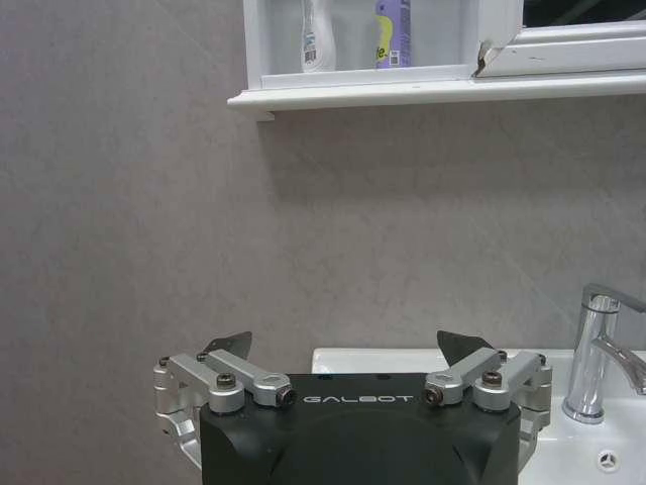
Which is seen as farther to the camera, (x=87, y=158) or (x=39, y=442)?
(x=39, y=442)

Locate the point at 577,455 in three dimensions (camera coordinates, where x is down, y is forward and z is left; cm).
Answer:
(27.3, 52.0, -33.4)

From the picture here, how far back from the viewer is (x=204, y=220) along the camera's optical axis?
64.4cm

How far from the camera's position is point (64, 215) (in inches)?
26.35

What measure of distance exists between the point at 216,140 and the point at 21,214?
37.4 cm

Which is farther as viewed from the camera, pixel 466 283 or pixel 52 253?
pixel 52 253

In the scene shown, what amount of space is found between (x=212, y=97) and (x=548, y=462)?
2.304 ft

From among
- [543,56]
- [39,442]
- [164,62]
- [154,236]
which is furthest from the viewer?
[39,442]

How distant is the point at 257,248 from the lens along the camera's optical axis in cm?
64.3

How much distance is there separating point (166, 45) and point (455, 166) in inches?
18.69

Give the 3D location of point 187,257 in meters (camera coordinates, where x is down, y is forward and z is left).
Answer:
(0.015, 0.659, 0.228)

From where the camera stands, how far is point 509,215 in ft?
1.94

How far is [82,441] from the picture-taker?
75.1 cm

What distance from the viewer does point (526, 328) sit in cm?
62.2

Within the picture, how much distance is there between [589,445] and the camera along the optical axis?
1.705 feet

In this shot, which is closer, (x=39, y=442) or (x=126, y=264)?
(x=126, y=264)

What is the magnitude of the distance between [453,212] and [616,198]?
0.760 feet

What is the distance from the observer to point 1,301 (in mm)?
713

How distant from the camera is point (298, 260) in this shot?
0.64 meters

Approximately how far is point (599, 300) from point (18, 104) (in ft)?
3.01

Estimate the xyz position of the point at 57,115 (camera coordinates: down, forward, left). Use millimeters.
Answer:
(-215, 639, 435)

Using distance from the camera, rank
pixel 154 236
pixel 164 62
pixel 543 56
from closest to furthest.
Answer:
1. pixel 543 56
2. pixel 164 62
3. pixel 154 236

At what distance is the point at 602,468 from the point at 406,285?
0.35 metres
